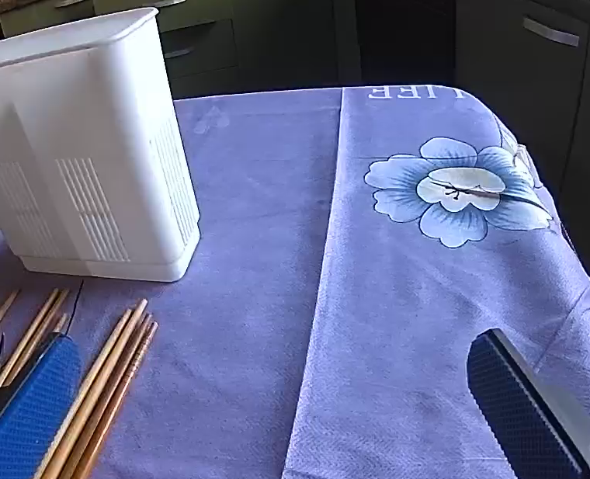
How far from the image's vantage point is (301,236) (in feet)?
1.030

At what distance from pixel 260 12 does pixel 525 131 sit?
1165 mm

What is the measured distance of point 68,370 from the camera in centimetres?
10.5

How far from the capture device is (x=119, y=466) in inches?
7.72

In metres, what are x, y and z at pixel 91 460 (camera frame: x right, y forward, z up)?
(-0.094, 0.196, -0.107)

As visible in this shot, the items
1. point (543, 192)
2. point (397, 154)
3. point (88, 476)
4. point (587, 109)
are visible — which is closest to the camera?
point (88, 476)

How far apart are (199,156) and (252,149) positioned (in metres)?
0.047

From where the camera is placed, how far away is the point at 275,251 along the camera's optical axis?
0.304 meters

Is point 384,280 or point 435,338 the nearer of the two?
point 435,338

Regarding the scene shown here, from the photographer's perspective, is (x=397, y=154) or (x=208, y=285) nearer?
(x=208, y=285)

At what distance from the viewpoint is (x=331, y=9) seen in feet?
5.448

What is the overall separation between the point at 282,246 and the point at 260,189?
0.224ft

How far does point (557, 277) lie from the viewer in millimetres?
252

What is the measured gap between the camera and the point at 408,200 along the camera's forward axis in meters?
0.331

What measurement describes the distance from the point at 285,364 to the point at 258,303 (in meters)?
0.046

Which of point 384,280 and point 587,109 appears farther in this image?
point 587,109

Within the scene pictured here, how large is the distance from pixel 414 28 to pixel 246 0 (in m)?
0.741

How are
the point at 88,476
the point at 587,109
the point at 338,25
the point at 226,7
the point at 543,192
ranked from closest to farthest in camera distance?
the point at 88,476 < the point at 543,192 < the point at 587,109 < the point at 226,7 < the point at 338,25

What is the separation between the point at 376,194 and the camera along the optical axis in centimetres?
34.0

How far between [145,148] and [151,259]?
0.243 feet

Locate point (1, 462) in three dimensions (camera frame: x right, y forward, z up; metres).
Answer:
(-0.055, 0.071, -0.044)

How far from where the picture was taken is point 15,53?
25.1 centimetres

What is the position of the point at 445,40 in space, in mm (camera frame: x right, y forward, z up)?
(347, 984, 445)
